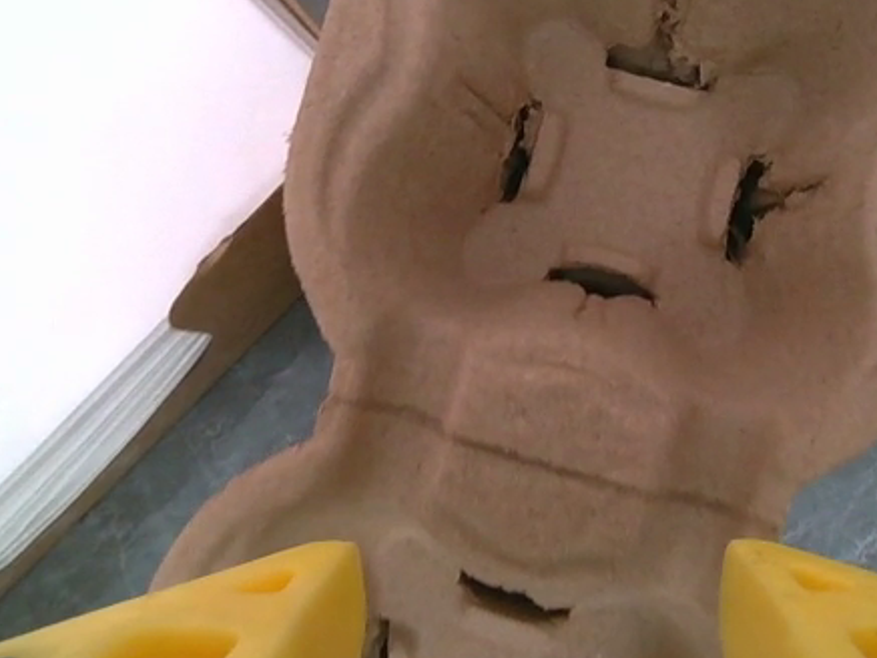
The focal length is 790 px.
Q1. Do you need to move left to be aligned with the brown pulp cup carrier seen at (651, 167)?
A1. No

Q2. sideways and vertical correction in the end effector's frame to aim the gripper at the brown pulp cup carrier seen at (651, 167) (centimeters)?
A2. You'd move 2.2 centimeters right and 2.4 centimeters up.

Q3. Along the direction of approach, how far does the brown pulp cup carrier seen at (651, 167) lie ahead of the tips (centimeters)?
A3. It's 8.3 centimeters.

